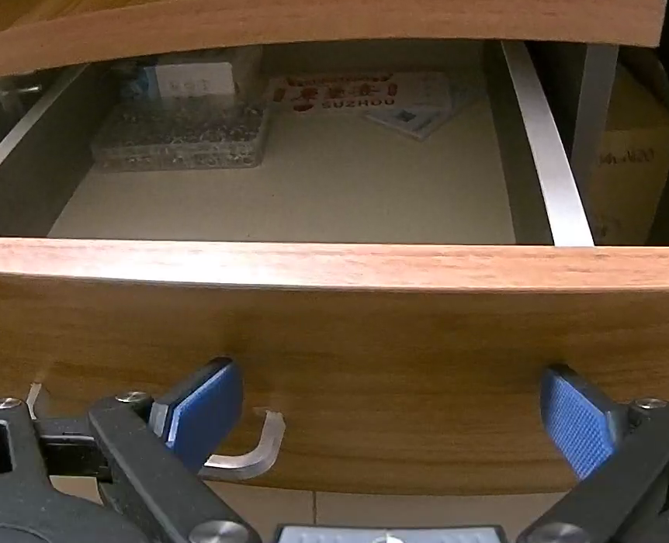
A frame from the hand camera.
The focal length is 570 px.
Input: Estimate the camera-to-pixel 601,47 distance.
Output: 23.8 cm
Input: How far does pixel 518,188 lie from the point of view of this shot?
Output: 29.6 cm
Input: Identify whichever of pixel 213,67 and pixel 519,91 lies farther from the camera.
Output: Pixel 213,67
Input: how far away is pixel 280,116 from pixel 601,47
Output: 24.7 cm
